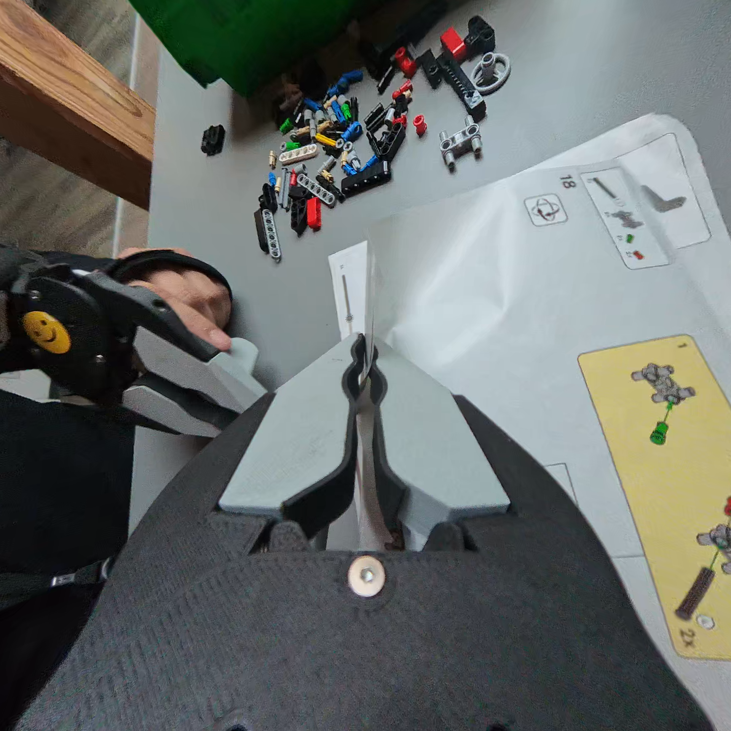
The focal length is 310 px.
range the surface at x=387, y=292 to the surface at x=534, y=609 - 6.6 in
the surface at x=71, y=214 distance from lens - 89.5 in
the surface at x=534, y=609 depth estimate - 1.8 in
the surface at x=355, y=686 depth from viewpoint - 1.5 in
